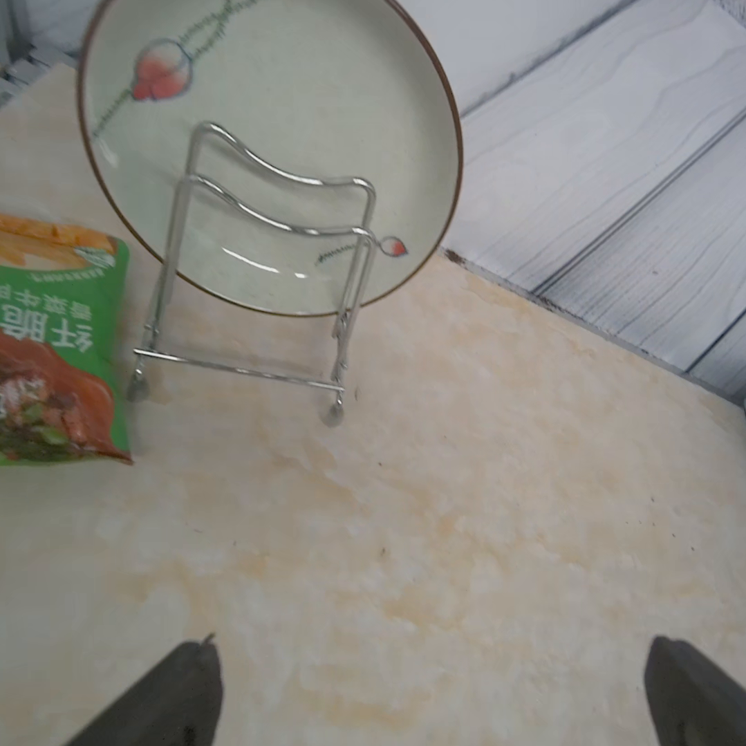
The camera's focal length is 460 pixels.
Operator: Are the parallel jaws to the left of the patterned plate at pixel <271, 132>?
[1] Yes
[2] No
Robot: [2]
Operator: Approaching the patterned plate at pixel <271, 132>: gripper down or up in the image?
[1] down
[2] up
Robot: [2]
